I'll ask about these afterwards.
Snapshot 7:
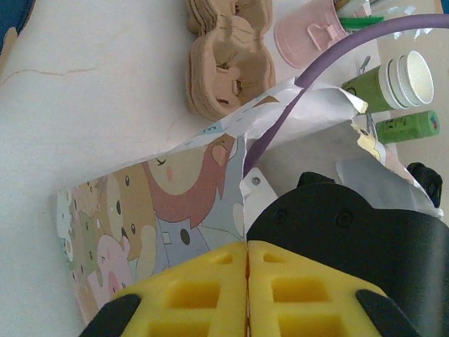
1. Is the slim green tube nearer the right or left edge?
right
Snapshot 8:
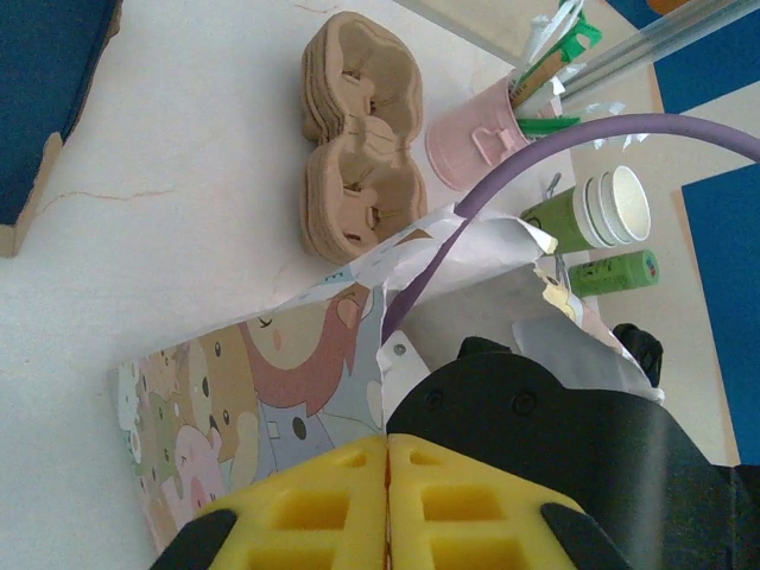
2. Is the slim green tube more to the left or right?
right
